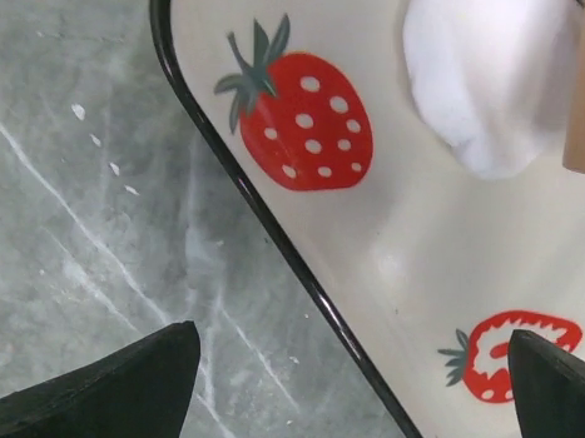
The camera sees the strawberry plate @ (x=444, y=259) at a depth of 9 in.
The strawberry plate is positioned to the gripper's right.
